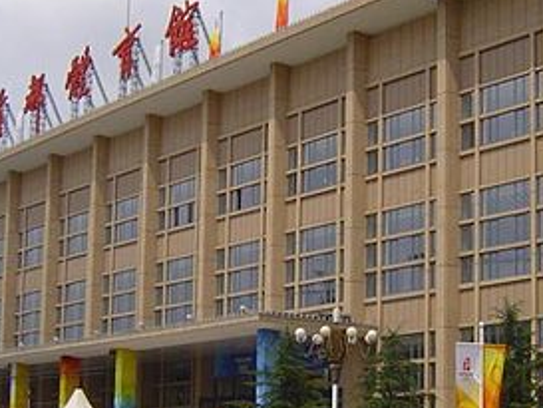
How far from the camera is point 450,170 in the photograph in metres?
49.0

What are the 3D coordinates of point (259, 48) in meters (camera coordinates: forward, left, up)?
(56.17, 0.49, 6.43)

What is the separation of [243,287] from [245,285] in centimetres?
16

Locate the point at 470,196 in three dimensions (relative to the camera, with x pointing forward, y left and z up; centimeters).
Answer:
(4890, -723, 29)

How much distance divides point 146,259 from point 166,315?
291 centimetres

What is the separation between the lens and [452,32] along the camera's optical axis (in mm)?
49718

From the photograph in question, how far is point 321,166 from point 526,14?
476 inches

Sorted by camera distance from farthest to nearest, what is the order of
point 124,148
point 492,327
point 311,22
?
1. point 124,148
2. point 311,22
3. point 492,327

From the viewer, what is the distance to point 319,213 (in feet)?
183

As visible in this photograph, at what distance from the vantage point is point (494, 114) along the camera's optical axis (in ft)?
158

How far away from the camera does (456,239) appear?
161 ft

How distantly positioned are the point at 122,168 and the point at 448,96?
25.0 metres

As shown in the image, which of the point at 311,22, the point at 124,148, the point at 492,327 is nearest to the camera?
the point at 492,327

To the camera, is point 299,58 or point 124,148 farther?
point 124,148

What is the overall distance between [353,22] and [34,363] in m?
25.3

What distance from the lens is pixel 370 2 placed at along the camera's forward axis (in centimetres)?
5053

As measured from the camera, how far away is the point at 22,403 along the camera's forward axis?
6666 centimetres

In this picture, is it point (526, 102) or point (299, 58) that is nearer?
point (526, 102)

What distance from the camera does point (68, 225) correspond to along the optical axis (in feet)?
244

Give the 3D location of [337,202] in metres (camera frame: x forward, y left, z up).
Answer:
(54.64, -2.66, 0.08)

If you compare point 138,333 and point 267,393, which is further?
point 138,333

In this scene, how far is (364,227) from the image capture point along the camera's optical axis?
175 feet

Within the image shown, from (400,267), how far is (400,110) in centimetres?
611
